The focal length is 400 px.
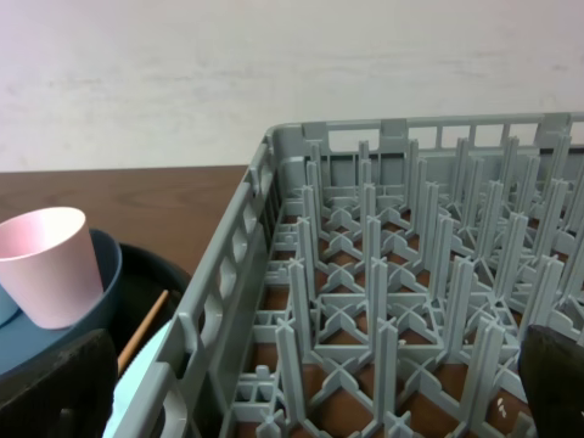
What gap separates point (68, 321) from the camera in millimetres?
339

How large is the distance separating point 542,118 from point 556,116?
15mm

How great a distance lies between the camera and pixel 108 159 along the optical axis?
0.67 metres

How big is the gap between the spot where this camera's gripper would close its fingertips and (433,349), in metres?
0.20

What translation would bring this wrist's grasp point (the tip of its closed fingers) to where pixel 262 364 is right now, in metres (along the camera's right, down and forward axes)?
(-0.028, 0.072, 0.196)

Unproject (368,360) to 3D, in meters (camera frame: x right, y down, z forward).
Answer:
(0.054, 0.099, 0.273)

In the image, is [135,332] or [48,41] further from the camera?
[48,41]

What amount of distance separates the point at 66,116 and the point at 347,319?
569mm

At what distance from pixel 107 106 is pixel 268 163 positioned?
34.6 centimetres

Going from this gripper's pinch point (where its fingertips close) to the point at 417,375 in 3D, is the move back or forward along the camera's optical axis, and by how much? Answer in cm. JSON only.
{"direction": "forward", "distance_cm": 15.7}

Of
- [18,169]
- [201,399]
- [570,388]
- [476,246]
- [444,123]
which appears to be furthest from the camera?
[18,169]

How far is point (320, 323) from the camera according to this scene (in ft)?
1.01

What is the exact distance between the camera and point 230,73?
0.56 meters

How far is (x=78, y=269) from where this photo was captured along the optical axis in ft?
1.05

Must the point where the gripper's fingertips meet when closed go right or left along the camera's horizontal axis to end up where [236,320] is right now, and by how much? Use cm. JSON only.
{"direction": "left", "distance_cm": 4.3}

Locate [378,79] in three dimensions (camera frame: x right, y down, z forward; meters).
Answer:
(0.122, -0.193, 0.540)

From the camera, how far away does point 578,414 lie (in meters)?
0.07

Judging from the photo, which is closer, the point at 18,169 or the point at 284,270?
the point at 284,270

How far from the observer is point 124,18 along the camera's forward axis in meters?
0.55

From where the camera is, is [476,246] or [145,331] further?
[476,246]

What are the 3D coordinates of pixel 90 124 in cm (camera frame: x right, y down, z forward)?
(-31.3, -14.8, 63.6)

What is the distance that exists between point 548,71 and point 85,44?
640 millimetres

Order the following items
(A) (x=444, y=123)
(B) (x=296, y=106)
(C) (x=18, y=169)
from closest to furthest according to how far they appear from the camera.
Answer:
(A) (x=444, y=123) → (B) (x=296, y=106) → (C) (x=18, y=169)

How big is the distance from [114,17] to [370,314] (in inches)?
20.81

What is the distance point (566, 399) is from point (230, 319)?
21.0cm

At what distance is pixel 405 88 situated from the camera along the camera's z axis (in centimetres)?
54.0

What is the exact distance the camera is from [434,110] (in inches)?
21.59
